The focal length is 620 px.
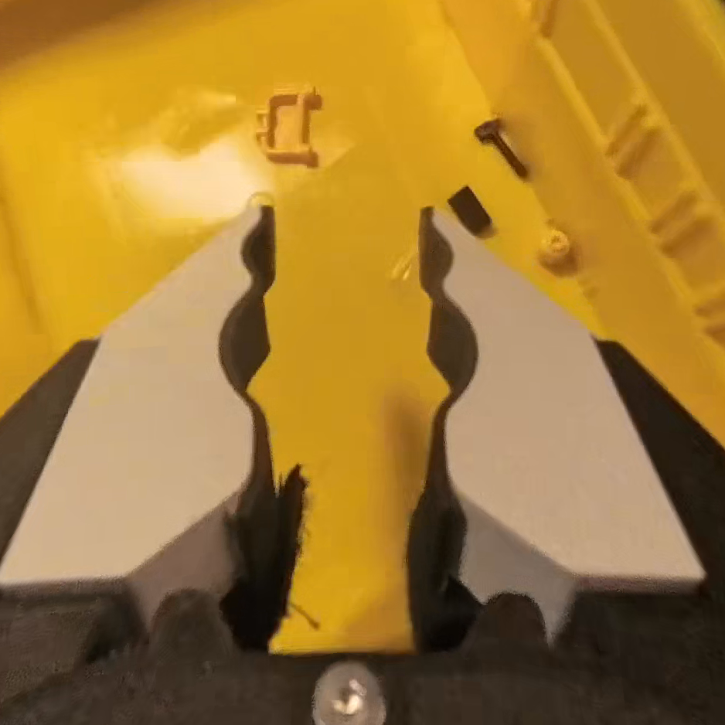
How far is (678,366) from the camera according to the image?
6.81 inches

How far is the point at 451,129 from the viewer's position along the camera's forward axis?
217 millimetres

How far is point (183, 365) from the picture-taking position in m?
0.090

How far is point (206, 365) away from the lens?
9.0cm

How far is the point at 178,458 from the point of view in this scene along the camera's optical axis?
0.077 m

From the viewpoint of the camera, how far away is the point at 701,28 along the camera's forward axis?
114 mm

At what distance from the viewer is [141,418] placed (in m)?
0.082

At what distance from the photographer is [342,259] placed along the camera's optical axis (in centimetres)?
21.5

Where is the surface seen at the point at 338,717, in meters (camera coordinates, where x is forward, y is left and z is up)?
(0.056, 0.002, -0.028)

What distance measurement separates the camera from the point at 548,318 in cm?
9.9
